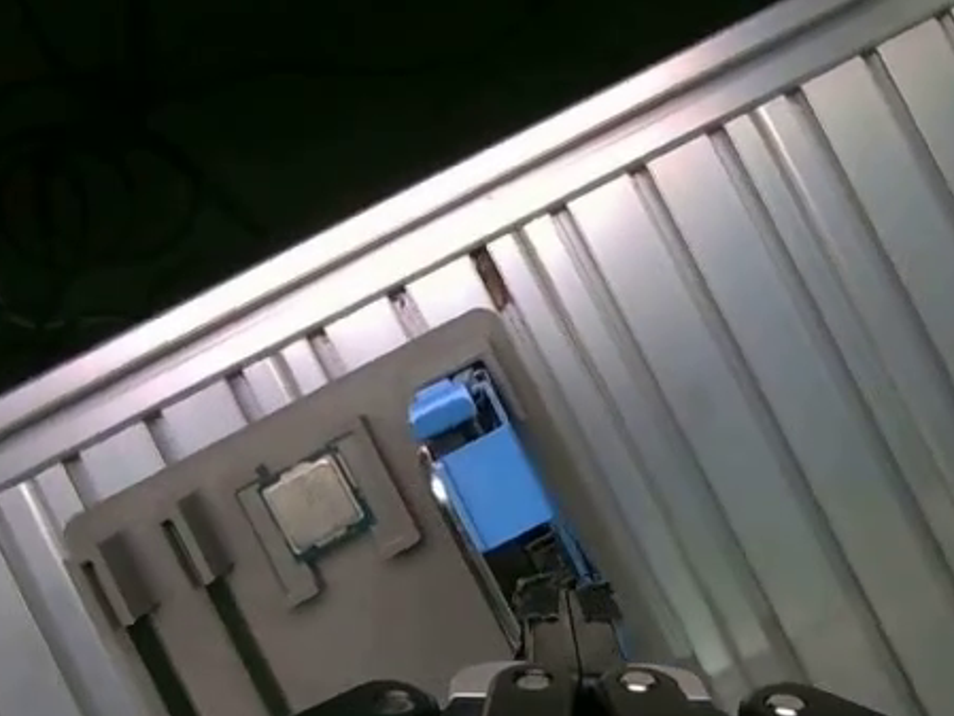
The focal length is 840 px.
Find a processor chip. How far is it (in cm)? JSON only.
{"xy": [311, 498], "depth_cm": 34.4}
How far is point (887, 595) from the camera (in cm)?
36.9
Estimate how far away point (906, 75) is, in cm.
37.8
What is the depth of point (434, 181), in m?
0.371
